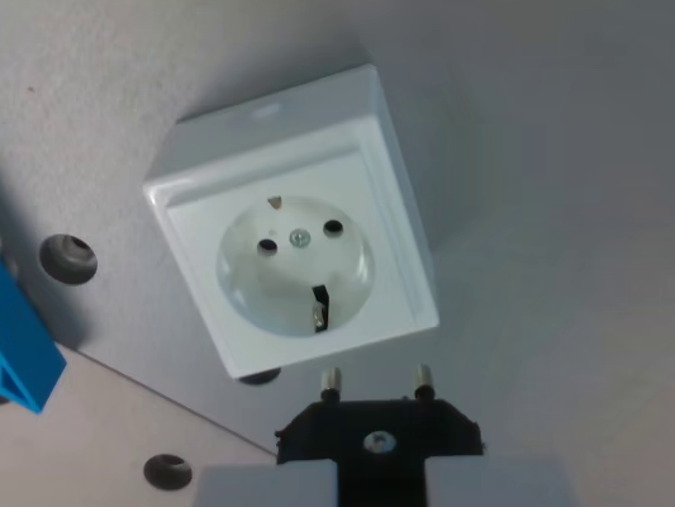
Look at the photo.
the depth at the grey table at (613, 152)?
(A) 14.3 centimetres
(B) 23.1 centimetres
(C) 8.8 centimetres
(B) 23.1 centimetres

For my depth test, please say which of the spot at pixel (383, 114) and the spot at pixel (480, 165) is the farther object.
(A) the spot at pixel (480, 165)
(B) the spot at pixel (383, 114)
(A) the spot at pixel (480, 165)

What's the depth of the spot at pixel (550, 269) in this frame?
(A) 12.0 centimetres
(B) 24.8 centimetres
(B) 24.8 centimetres

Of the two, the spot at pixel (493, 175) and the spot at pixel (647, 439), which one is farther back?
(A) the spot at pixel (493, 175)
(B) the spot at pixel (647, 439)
(B) the spot at pixel (647, 439)

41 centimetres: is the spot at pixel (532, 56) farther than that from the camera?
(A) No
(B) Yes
(A) No

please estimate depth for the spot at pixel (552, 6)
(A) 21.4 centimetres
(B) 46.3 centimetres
(A) 21.4 centimetres

